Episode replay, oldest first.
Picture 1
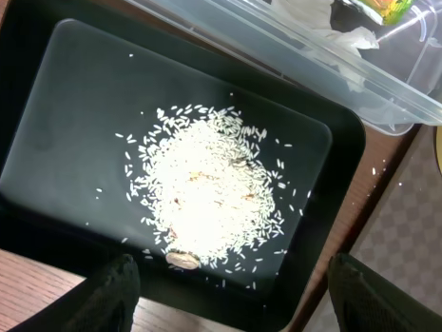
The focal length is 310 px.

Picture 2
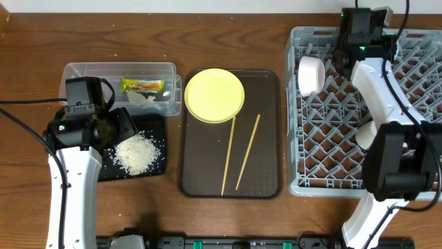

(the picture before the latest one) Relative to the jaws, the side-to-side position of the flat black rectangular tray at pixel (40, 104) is 0.16 m left.
